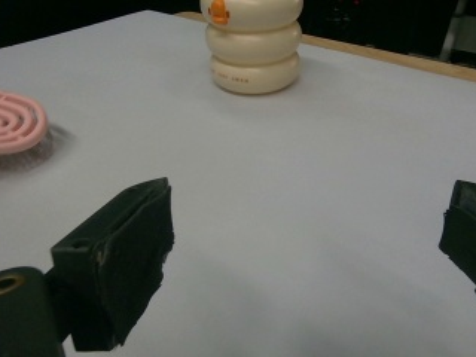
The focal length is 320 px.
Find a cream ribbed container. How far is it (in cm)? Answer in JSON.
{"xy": [255, 30], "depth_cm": 30.2}
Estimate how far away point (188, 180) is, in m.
0.244
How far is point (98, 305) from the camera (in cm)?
6.2
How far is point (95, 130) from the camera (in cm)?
30.0
